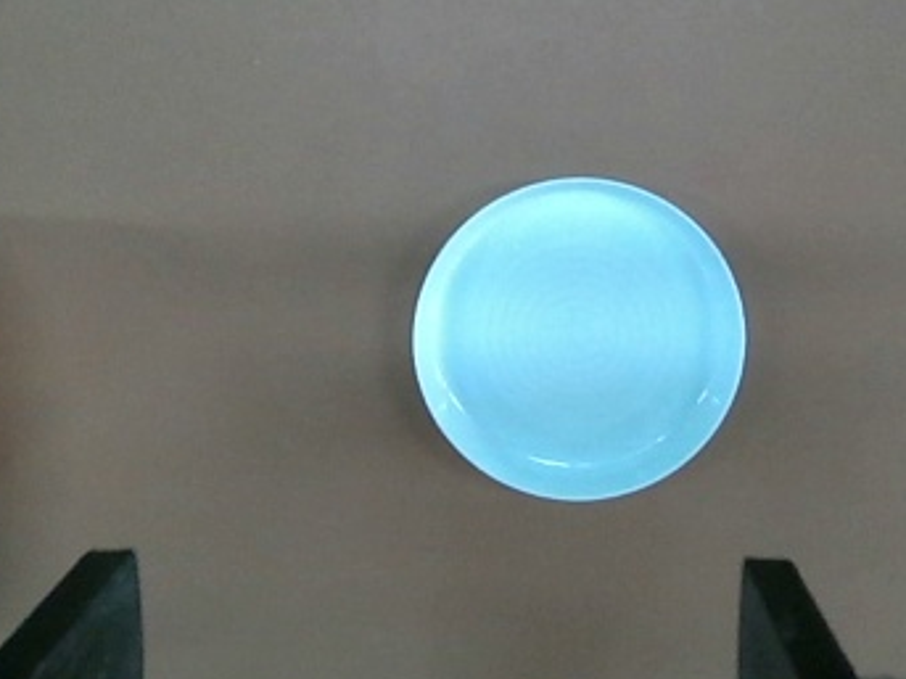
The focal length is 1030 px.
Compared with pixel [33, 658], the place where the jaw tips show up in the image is higher.
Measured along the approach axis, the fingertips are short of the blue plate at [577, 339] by 0.417 m.
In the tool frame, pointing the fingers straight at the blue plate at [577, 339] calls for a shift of 0.049 m to the right and 0.063 m down.
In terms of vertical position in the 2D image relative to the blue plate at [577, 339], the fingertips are further down.
